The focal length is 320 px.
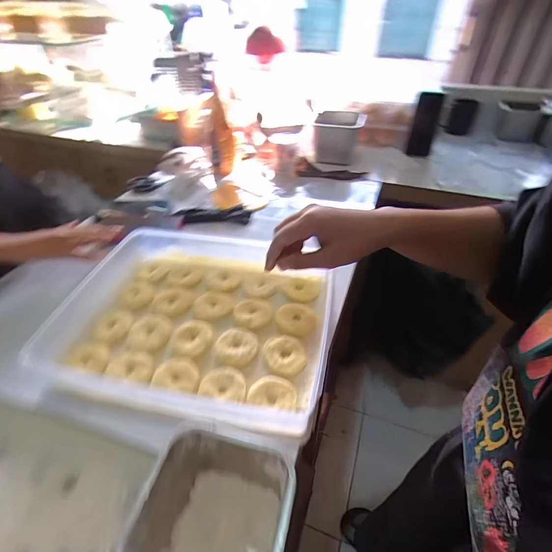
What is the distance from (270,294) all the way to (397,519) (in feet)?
2.080

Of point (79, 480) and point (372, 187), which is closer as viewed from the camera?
point (79, 480)

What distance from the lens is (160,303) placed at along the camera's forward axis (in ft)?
1.672

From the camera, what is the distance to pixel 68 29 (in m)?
1.218

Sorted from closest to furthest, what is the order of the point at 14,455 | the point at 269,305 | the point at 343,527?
the point at 14,455 → the point at 269,305 → the point at 343,527

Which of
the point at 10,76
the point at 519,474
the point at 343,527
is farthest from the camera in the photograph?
the point at 10,76

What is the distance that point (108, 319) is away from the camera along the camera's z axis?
48.6 centimetres

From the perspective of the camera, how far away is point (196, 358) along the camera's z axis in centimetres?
43.3

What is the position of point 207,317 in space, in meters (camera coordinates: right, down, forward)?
(-0.104, 0.062, 0.485)

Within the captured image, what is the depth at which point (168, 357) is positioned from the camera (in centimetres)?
43.6

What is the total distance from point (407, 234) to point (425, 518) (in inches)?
23.63

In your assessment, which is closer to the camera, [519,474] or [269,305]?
[519,474]

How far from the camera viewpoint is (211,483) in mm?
327

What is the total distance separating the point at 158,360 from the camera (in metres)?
0.433

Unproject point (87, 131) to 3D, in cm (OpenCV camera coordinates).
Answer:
(-71.2, -54.5, 121.8)

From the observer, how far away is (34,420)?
380mm

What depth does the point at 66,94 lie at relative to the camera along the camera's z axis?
1.318 metres

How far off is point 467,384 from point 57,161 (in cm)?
169.4

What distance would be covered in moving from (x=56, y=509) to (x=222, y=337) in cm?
24.4

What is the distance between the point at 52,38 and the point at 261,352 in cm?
160.2

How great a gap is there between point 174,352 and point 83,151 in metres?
1.009

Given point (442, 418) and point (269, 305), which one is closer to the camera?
point (269, 305)

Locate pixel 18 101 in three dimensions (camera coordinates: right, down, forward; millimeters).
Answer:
(-1036, -701, 1298)
